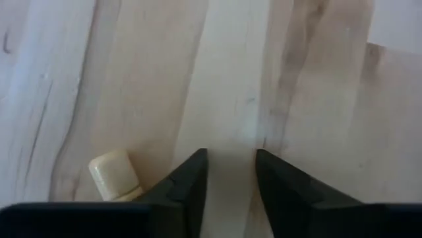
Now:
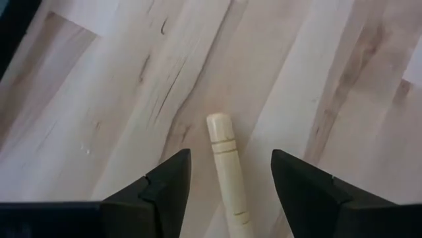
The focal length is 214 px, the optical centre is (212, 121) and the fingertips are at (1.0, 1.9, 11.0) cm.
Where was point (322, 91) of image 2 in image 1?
[260, 85]
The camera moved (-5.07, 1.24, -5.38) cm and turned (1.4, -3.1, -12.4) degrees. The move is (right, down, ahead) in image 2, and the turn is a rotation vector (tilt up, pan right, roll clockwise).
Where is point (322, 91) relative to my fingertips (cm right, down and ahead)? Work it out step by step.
Same point in image 1: (260, 85)
Lens distortion: small
With the camera's turn undone = (260, 85) rotated by (-1.4, 3.1, 12.4) degrees = (278, 102)
Shift in x = 278 - 322 = -44 px
Pixels from centre = 278 - 212 = 66 px
Depth = (focal length * move right - pixels from centre * move ahead) / shift = (214 * (-5.07) - 66 * (-5.38)) / (-44) = (-1084.98 - (-355.08)) / (-44) = -729.9 / (-44) = 16.6 cm
Right of the camera = (x - centre x) * depth / focal length = (322 - 212) * 16.6 / 214 = 8.5 cm
Down from the camera = (y - centre y) * depth / focal length = (91 - 121) * 16.6 / 214 = -2.3 cm
Offset = (right, down, depth) - fingertips = (8.5, -2.3, 16.6) - (1.0, 1.9, 11.0) = (7.5, -4.2, 5.6) cm
Would the fingertips close on that exact spot? no
